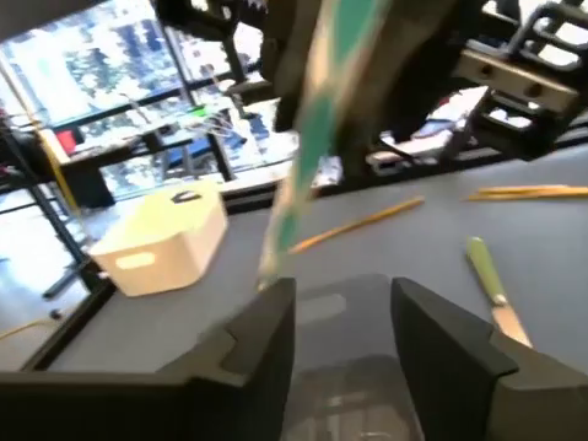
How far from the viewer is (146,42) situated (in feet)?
10.46

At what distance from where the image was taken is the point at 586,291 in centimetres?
33.7

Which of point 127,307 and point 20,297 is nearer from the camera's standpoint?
point 127,307

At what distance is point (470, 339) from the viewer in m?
0.07

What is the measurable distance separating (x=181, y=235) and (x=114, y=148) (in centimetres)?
199.8

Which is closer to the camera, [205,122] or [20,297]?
[205,122]

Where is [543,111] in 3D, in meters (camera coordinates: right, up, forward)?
(0.094, 0.041, 0.146)

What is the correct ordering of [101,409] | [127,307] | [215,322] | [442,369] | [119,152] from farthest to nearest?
[119,152], [127,307], [215,322], [442,369], [101,409]

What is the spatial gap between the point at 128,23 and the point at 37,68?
0.86m

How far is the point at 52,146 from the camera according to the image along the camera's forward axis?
90.63 inches

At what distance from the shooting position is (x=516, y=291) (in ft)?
1.19

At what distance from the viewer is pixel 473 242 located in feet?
1.40

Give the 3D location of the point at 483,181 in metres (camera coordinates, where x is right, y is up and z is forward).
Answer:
(0.268, 0.056, 0.554)

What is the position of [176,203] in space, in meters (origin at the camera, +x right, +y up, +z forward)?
(-0.198, 0.029, 0.676)

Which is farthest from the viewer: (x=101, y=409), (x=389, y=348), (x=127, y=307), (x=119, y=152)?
(x=119, y=152)

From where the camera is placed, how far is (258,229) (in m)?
0.64

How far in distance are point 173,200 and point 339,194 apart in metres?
0.28

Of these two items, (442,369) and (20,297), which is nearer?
(442,369)

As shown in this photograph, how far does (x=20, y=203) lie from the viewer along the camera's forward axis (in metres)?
3.21

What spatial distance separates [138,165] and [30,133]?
4.205 feet

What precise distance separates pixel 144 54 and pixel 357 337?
3.44m

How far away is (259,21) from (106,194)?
13.094 feet

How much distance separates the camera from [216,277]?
0.55 metres
